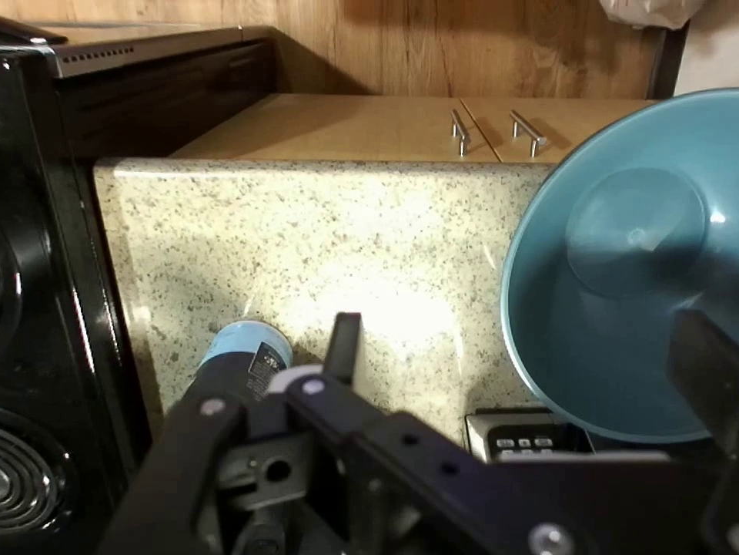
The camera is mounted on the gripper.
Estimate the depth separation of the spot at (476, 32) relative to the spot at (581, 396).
73.2 centimeters
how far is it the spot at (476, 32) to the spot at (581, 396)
97.2 centimeters
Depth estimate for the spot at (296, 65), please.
127.5 centimeters
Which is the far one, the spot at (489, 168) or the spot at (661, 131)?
the spot at (489, 168)
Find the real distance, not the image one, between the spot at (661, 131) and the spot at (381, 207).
24.5 centimeters
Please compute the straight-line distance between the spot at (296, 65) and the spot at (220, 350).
90.9 centimeters
